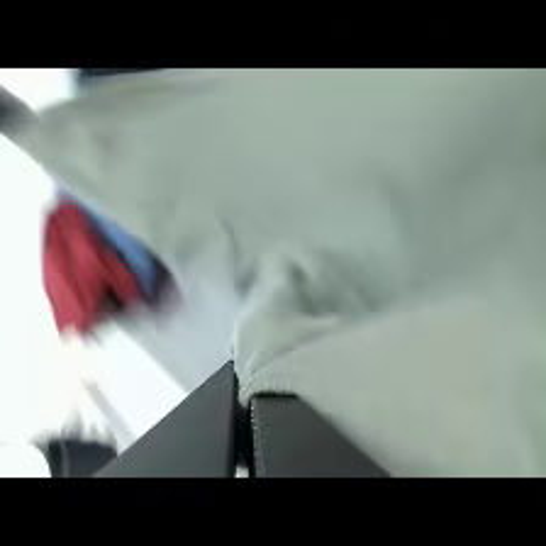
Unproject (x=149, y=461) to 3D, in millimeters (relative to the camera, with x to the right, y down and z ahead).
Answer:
(-20, 37, 130)

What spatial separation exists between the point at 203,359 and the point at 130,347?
15.7 cm

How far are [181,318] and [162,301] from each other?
2.03 inches

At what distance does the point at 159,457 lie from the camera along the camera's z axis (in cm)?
13.1

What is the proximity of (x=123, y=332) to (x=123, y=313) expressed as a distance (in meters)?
0.029

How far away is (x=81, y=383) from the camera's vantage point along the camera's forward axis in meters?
0.837

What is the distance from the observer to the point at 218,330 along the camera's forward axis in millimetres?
633

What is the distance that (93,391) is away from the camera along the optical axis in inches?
31.76

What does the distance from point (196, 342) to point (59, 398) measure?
0.336 meters

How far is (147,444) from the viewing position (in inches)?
5.40

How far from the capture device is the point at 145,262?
0.746m

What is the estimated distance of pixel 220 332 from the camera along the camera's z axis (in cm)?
63.0

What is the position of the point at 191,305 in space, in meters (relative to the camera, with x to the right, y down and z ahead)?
(-0.055, 0.003, 0.675)

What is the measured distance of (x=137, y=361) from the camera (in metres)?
0.737

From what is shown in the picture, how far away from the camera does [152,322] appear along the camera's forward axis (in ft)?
2.397

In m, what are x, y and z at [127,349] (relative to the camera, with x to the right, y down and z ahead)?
(-0.149, 0.063, 0.761)
